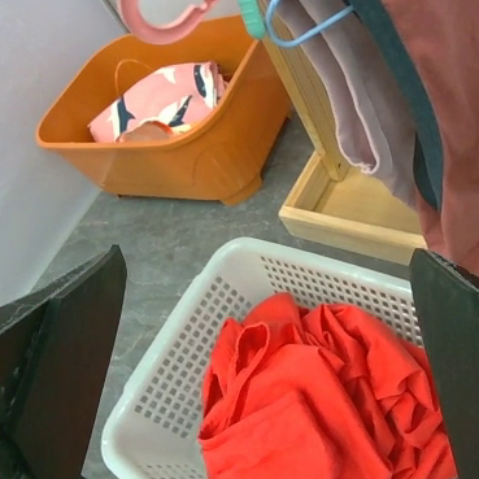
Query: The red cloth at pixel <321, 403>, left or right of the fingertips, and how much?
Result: right by 4.2cm
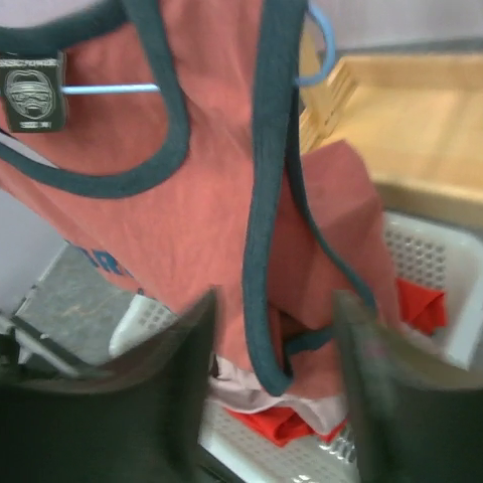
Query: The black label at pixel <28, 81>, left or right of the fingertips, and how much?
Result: left by 13.2cm
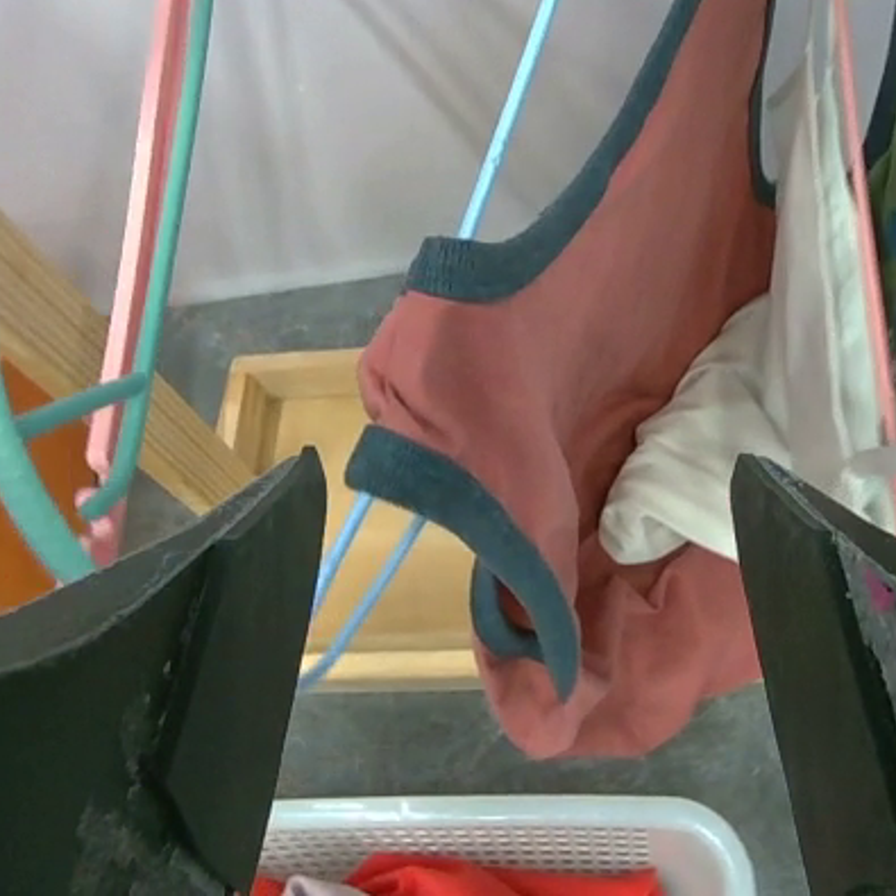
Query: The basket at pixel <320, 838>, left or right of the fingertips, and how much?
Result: left by 11.5cm
